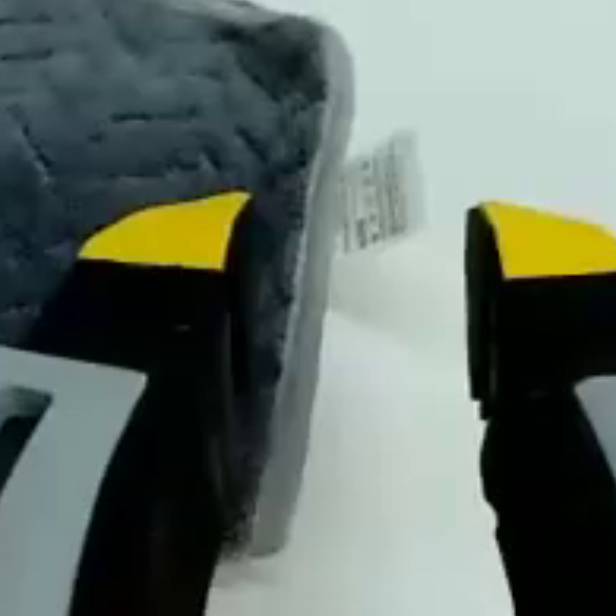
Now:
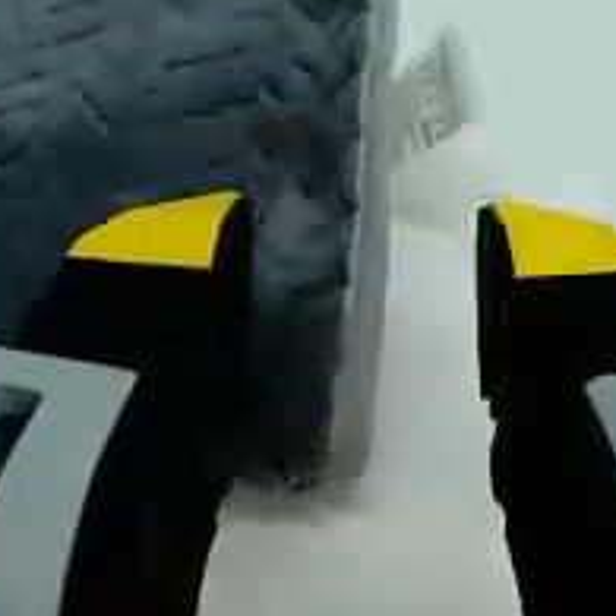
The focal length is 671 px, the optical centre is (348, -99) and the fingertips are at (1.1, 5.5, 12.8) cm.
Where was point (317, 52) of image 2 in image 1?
[265, 128]
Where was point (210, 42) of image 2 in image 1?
[159, 97]
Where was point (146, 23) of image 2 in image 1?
[97, 60]
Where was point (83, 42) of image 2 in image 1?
[30, 66]
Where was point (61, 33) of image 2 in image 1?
[7, 50]
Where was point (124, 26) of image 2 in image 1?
[74, 58]
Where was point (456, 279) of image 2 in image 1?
[380, 379]
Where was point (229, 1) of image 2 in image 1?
[181, 53]
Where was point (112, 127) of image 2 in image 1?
[51, 173]
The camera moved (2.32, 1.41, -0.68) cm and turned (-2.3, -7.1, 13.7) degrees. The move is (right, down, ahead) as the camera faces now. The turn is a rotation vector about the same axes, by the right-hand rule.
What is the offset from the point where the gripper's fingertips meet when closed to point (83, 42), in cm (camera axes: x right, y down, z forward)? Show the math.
Match in image 1: (30, 66)
Lens distortion: noticeable, but triangulation still works here
Corrected for the turn = (30, 66) rotated by (2.3, 7.1, -13.7) degrees = (170, 88)
Disparity in x = 170 - 83 = 87 px
Pixels from centre = 170 - 348 = -178 px
Depth = (focal length * move right - pixels from centre * move ahead) / disparity = (671 * 2.32 - (-178) * (-0.68)) / 87 = (1556.72 - 121.04) / 87 = 1435.68 / 87 = 16.5 cm
Right of the camera: about -7.1 cm
Down from the camera: about 3.8 cm
From the fingertips = (right, down, depth) - fingertips = (-7.1, 3.8, 16.5) - (1.1, 5.5, 12.8) = (-8.2, -1.7, 3.7) cm
Is that point where the fingertips would close? no
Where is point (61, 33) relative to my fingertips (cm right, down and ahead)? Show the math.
Match in image 1: (7, 50)
Lens distortion: noticeable, but triangulation still works here
Corrected for the turn = (7, 50) rotated by (2.3, 7.1, -13.7) degrees = (146, 78)
Disparity in x = 146 - 61 = 85 px
Pixels from centre = 146 - 348 = -202 px
Depth = (focal length * move right - pixels from centre * move ahead) / disparity = (671 * 2.32 - (-202) * (-0.68)) / 85 = (1556.72 - 137.36) / 85 = 1419.36 / 85 = 16.7 cm
Right of the camera: about -7.8 cm
Down from the camera: about 3.6 cm
From the fingertips = (right, down, depth) - fingertips = (-7.8, 3.6, 16.7) - (1.1, 5.5, 12.8) = (-8.9, -1.9, 3.9) cm
Is that point where the fingertips would close? no
